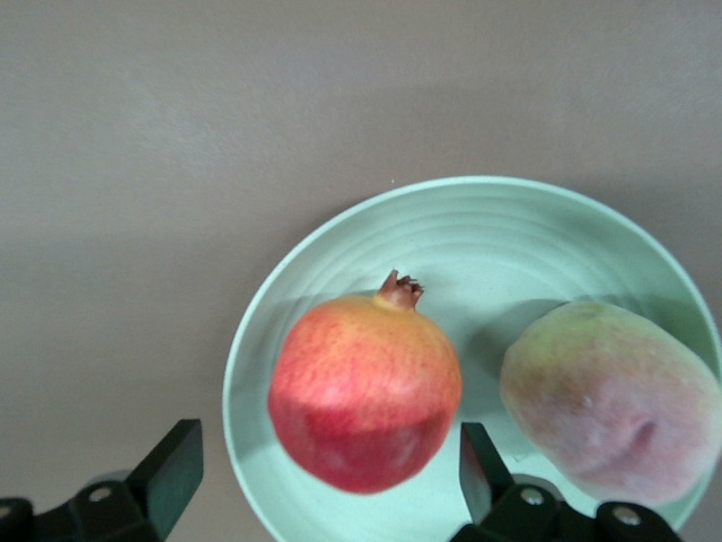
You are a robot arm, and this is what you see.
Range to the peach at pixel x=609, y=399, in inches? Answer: around 5.8 in
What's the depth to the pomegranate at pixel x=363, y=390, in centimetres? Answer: around 15.0 cm
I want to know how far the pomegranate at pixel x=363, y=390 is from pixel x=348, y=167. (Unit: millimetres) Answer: around 103 mm
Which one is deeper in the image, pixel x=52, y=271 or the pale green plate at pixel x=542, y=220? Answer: pixel x=52, y=271
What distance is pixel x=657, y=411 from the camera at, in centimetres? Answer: around 14.3 cm
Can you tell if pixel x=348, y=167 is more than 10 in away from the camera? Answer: no
